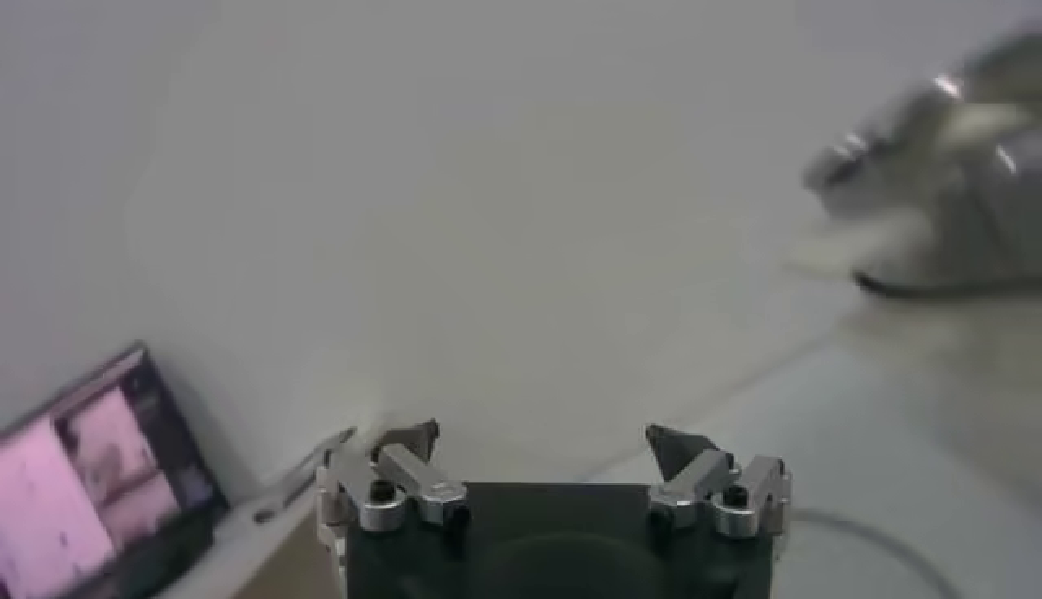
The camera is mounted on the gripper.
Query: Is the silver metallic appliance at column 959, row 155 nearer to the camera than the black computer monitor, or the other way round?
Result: The silver metallic appliance.
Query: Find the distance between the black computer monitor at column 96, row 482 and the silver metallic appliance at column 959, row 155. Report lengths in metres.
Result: 0.963m.
